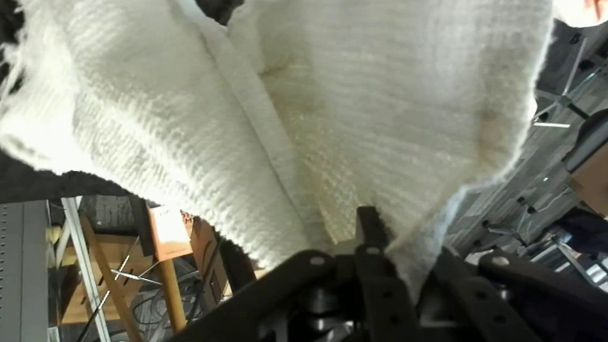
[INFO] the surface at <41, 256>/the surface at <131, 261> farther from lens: The surface at <131, 261>
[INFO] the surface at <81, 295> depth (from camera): 171 cm
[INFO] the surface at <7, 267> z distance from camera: 99 cm
